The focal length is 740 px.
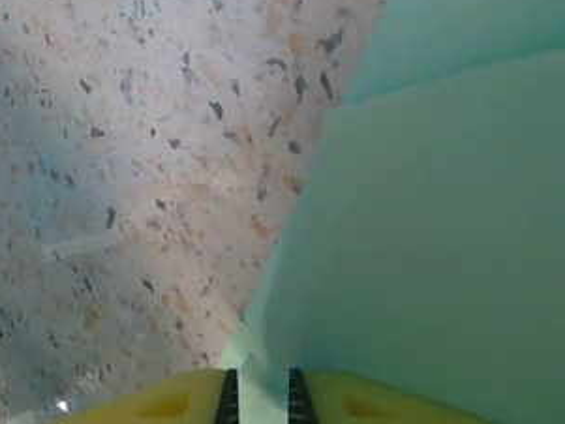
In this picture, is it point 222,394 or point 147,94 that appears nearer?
point 222,394

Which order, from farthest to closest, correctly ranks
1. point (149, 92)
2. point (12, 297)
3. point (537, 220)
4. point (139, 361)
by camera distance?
point (12, 297), point (139, 361), point (149, 92), point (537, 220)

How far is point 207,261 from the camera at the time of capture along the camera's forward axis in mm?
106

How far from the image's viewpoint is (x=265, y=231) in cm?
9.6

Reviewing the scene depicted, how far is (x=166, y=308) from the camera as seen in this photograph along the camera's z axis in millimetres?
118

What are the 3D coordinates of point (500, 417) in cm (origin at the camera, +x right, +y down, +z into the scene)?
(2.2, 2.0, 7.7)

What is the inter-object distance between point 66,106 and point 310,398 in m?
0.07

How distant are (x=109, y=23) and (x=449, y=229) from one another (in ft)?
0.20

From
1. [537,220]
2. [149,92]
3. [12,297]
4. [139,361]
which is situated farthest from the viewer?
[12,297]

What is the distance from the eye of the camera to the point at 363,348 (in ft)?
0.29

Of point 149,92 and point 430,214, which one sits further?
point 149,92

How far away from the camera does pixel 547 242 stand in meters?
0.07

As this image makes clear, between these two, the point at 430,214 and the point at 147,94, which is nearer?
the point at 430,214

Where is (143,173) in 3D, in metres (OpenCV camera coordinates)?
(-0.021, -0.006, 0.111)

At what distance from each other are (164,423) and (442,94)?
0.04m

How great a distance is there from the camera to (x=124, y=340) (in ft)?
0.43

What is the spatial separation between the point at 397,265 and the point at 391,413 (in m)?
0.01

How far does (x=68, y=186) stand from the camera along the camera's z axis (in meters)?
0.13

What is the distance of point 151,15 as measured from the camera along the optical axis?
0.324ft

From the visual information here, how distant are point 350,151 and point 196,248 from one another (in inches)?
1.38

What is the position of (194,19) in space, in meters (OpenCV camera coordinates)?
(-0.011, -0.025, 0.093)

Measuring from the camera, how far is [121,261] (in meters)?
0.12

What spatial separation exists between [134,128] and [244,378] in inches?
1.57
